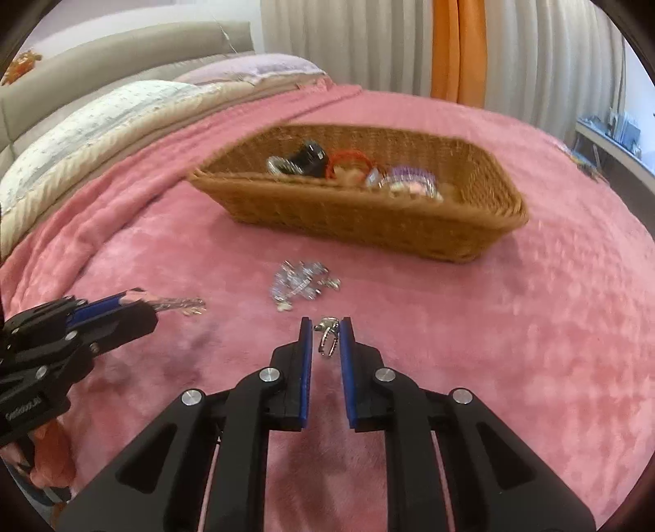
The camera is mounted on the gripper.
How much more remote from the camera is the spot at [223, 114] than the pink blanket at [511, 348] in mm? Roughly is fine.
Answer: 453
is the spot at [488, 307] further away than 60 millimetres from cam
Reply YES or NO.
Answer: YES
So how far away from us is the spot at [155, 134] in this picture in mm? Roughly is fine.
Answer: 434
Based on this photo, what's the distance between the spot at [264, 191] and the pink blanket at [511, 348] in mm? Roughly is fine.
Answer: 198
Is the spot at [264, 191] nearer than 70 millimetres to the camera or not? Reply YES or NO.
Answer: NO
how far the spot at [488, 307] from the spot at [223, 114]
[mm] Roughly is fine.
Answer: 746
